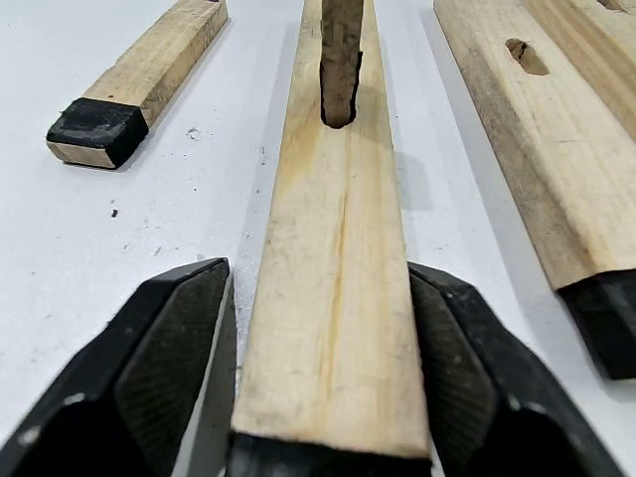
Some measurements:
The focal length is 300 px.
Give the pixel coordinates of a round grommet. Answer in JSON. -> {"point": null}
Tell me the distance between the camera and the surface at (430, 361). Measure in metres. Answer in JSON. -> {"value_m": 0.069}
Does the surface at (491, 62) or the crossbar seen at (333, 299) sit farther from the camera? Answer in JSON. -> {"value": "surface at (491, 62)"}
